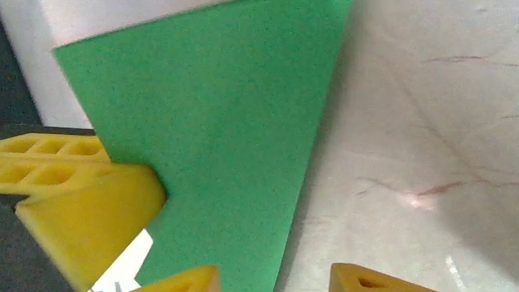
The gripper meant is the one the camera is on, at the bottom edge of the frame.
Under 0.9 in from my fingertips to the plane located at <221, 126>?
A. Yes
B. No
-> B
